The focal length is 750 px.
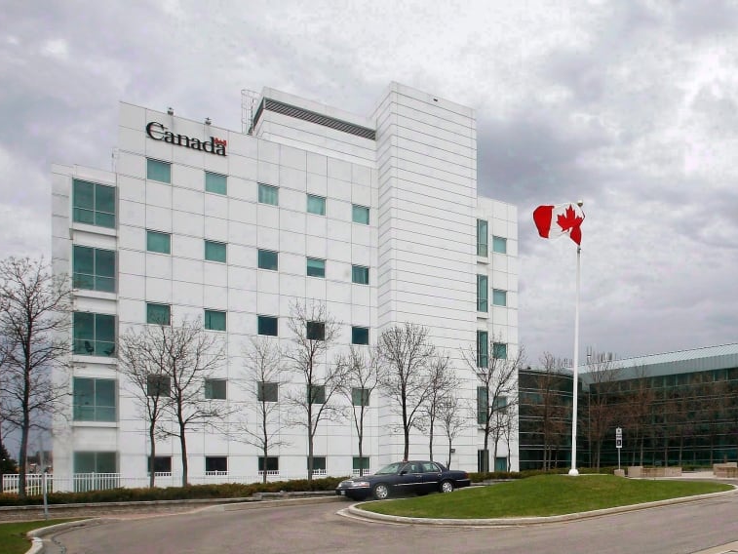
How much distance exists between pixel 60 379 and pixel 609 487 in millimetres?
29239

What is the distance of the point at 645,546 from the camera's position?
14.7m

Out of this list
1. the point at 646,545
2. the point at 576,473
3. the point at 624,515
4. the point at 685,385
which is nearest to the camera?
the point at 646,545

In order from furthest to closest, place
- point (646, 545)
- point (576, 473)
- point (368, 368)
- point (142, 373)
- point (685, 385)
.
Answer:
point (685, 385) → point (368, 368) → point (142, 373) → point (576, 473) → point (646, 545)

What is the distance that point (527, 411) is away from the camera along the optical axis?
2666 inches

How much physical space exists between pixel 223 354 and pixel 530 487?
84.6ft

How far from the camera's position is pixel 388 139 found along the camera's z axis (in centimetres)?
5359

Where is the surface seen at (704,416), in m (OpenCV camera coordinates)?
(30.34, 12.65, 68.09)

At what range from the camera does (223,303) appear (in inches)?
1834

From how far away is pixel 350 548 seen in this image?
636 inches

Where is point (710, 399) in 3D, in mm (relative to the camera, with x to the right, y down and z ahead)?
(30783, 11037, 67901)

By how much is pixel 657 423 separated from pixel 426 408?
32.3m

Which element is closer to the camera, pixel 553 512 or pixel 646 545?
pixel 646 545

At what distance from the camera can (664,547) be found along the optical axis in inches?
571

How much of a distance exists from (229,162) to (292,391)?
15172 mm

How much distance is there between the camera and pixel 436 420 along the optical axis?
172 feet

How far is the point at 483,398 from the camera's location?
56348 mm

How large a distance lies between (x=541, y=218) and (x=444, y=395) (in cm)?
2488

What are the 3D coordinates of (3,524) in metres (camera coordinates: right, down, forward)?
(-12.34, 8.35, 25.49)

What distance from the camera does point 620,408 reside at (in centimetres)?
6830

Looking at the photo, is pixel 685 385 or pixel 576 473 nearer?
pixel 576 473

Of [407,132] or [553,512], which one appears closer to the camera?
[553,512]

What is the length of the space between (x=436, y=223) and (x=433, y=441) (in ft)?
50.5
